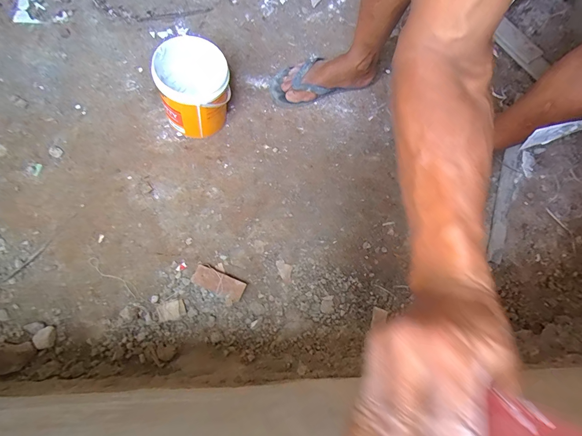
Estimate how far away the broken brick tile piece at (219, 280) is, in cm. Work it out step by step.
Edge pixels: (194, 271), (242, 294)
Real size ≈ 11.4 cm
Size in the image = √((242 − 194)² + (294 − 271)²) = 53 px
Focal length ≈ 320 px
Depth = focal length × real size ÷ size in the image = 320 × 11.4 ÷ 53 = 68.8 cm
